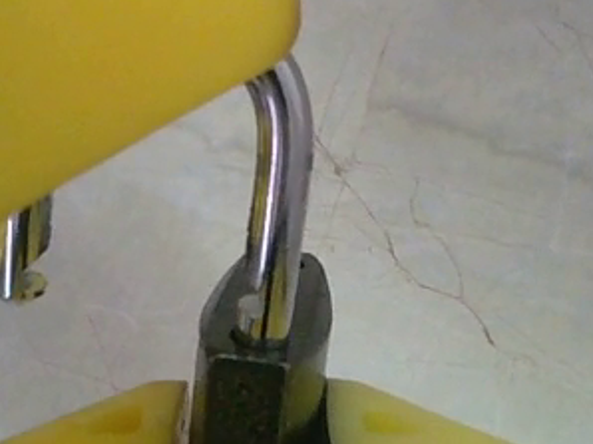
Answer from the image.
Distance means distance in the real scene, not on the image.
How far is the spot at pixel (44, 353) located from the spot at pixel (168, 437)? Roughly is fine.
6 in.
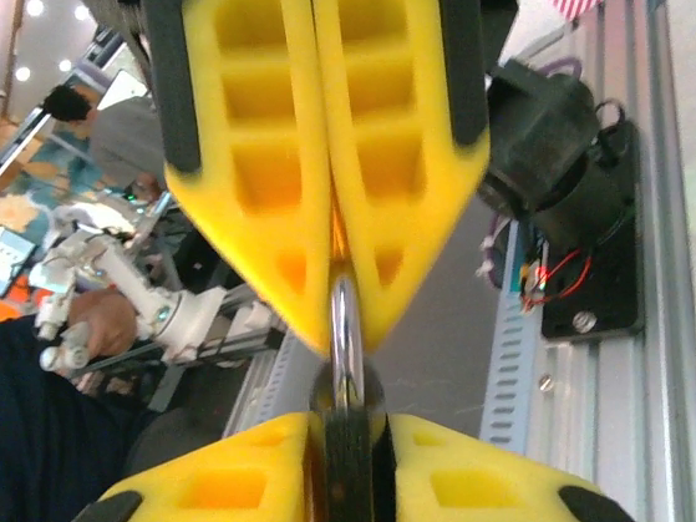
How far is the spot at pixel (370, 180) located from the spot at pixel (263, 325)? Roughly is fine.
29 in.
